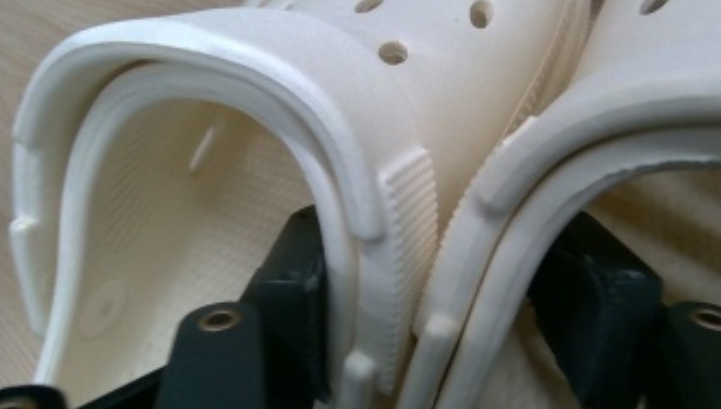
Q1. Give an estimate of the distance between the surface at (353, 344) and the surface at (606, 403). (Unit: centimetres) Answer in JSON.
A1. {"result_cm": 4.1}

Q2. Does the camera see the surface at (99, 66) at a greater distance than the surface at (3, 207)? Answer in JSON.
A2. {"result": false}

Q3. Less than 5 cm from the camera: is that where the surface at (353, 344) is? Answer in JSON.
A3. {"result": false}

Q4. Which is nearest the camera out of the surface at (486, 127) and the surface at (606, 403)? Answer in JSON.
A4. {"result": "surface at (606, 403)"}

